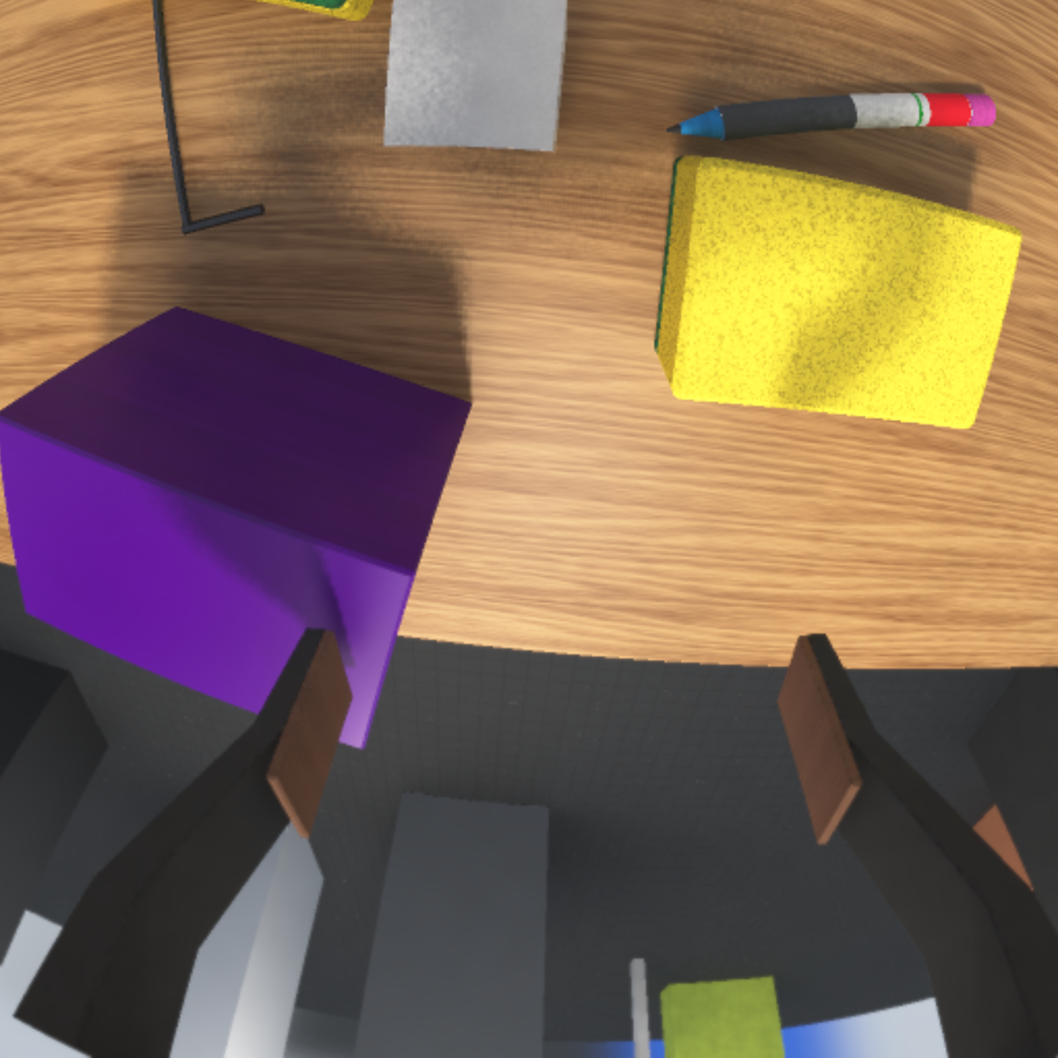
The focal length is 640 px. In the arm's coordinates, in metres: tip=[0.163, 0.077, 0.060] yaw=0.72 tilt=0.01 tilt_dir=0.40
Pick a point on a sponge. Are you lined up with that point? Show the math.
Sponge: pixel (829, 295)
Going straight down, the gripper lands at: (566, 460)
Gap right in the picture ≈ 0.060 m
Gap up in the picture ≈ 0.064 m
Picture right, in the arm's axes = (cos(yaw), sin(yaw)) = (cos(0.72), sin(0.72)) = (0.752, 0.659)
Picture up, in the arm's axes = (-sin(yaw), cos(yaw)) = (-0.659, 0.752)
Move = gap right × picture right + gap up × picture up = 0.060 × (0.752, 0.659) + 0.064 × (-0.659, 0.752) = (0.003, 0.088) m
Target = tip + move = (0.163, 0.077) + (0.003, 0.088) = (0.166, 0.165) m
Length of the move = √(0.003² + 0.088²) = 0.088 m
Lined up (within 0.02 m)? 0.088 ≥ 0.02, so no
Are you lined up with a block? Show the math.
Block: pixel (226, 504)
Going straight down, the gripper lands at: (566, 460)
Gap right in the picture ≈ -0.066 m
Gap up in the picture ≈ 0.034 m, after correcting for the viewing angle (in raw pixels, the point is below the landing spot)
Picture right, in the arm's axes = (cos(yaw), sin(yaw)) = (cos(0.72), sin(0.72)) = (0.752, 0.659)
Picture up, in the arm's axes = (-sin(yaw), cos(yaw)) = (-0.659, 0.752)
Move = gap right × picture right + gap up × picture up = -0.066 × (0.752, 0.659) + 0.034 × (-0.659, 0.752) = (-0.072, -0.018) m
Target = tip + move = (0.163, 0.077) + (-0.072, -0.018) = (0.091, 0.059) m
Length of the move = √((-0.072)² + (-0.018)²) = 0.074 m
Lined up (within 0.02 m)? 0.074 ≥ 0.02, so no
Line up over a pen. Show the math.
Pen: pixel (839, 114)
Going straight down, the gripper lands at: (566, 460)
Gap right in the picture ≈ 0.071 m
Gap up in the picture ≈ 0.110 m
Picture right, in the arm's axes = (cos(yaw), sin(yaw)) = (cos(0.72), sin(0.72)) = (0.752, 0.659)
Picture up, in the arm's axes = (-sin(yaw), cos(yaw)) = (-0.659, 0.752)
Move = gap right × picture right + gap up × picture up = 0.071 × (0.752, 0.659) + 0.110 × (-0.659, 0.752) = (-0.019, 0.130) m
Target = tip + move = (0.163, 0.077) + (-0.019, 0.130) = (0.144, 0.207) m
Length of the move = √((-0.019)² + 0.130²) = 0.131 m
Lined up already (within 0.02 m)? 0.131 ≥ 0.02, so no
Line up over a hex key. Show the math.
Hex key: pixel (174, 148)
Going straight down, the gripper lands at: (566, 460)
Gap right in the picture ≈ -0.117 m
Gap up in the picture ≈ 0.106 m
Picture right, in the arm's axes = (cos(yaw), sin(yaw)) = (cos(0.72), sin(0.72)) = (0.752, 0.659)
Picture up, in the arm's axes = (-sin(yaw), cos(yaw)) = (-0.659, 0.752)
Move = gap right × picture right + gap up × picture up = -0.117 × (0.752, 0.659) + 0.106 × (-0.659, 0.752) = (-0.158, 0.003) m
Target = tip + move = (0.163, 0.077) + (-0.158, 0.003) = (0.005, 0.080) m
Length of the move = √((-0.158)² + 0.003²) = 0.158 m
Lined up already (within 0.02 m)? 0.158 ≥ 0.02, so no
